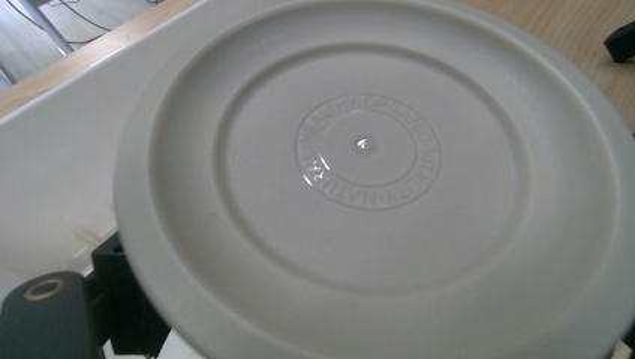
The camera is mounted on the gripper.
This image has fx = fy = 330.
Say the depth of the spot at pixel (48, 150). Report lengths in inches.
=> Roughly 6.5 in.
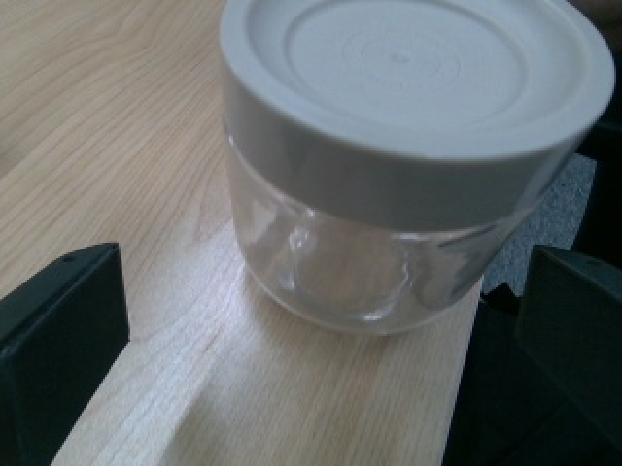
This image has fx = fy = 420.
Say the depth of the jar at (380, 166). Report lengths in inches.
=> Roughly 2.7 in.
